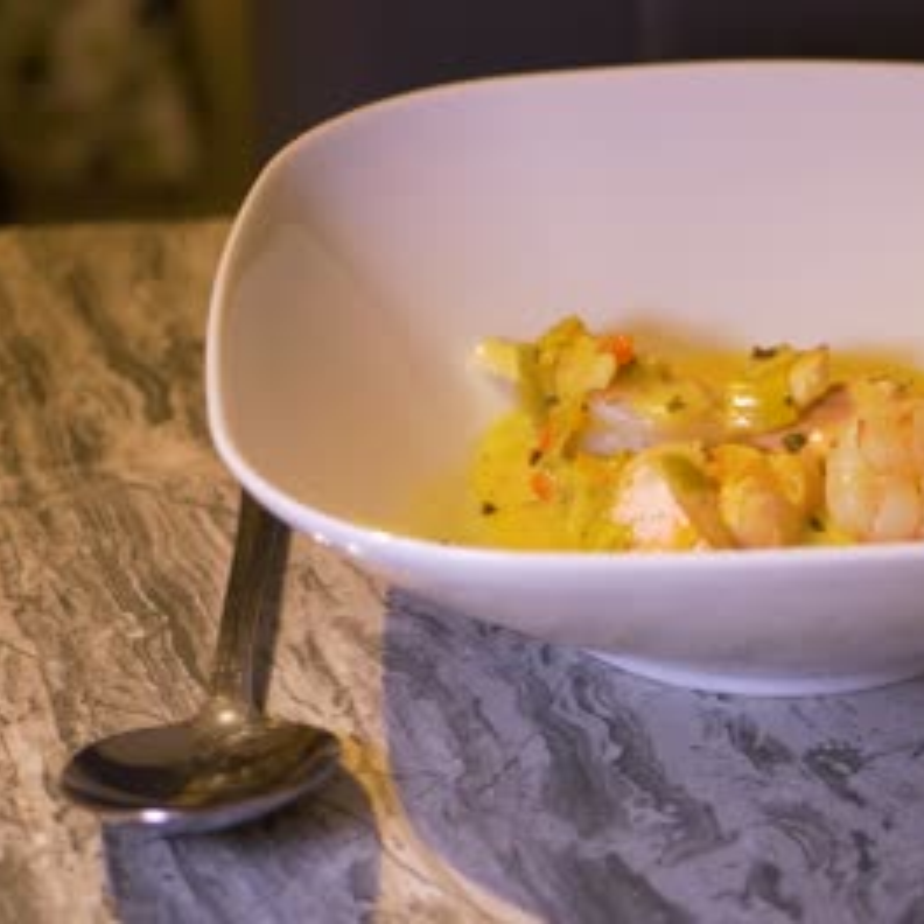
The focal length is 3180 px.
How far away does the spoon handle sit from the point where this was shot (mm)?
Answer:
633
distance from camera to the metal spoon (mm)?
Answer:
594
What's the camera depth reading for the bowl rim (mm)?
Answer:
537
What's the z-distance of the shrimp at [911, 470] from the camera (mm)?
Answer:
615
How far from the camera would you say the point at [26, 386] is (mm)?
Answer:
723
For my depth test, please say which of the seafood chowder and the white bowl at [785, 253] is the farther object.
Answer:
white bowl
